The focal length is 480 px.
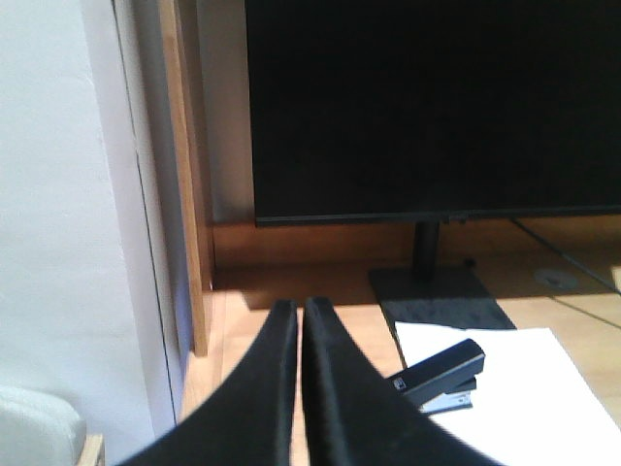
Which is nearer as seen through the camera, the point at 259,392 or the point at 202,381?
the point at 259,392

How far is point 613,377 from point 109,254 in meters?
0.600

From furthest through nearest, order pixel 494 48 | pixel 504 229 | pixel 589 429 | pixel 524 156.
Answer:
pixel 504 229, pixel 524 156, pixel 494 48, pixel 589 429

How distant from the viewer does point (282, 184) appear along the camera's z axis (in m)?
0.591

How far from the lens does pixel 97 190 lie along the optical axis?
0.510 meters

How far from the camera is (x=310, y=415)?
3.54 inches

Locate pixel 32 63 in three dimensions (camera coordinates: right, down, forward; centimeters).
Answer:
(-24.7, -13.8, 44.8)

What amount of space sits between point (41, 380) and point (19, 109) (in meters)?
0.343

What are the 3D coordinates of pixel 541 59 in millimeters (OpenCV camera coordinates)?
(282, -177, 561)

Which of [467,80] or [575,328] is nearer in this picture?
[467,80]

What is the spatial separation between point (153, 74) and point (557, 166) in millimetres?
550

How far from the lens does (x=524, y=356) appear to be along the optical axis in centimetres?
58.8

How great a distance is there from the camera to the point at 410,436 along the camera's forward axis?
6.4cm

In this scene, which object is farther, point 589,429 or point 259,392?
point 589,429

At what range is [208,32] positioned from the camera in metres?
0.672

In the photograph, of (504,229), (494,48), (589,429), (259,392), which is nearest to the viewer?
(259,392)

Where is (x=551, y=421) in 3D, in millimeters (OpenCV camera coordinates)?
(262, 218, 501)

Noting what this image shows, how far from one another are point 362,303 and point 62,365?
401 mm

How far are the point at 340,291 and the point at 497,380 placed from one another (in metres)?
0.247

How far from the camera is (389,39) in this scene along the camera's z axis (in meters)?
0.534

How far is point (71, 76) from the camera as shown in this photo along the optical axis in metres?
0.458

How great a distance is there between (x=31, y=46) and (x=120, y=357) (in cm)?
37.3

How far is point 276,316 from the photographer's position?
10.2 cm
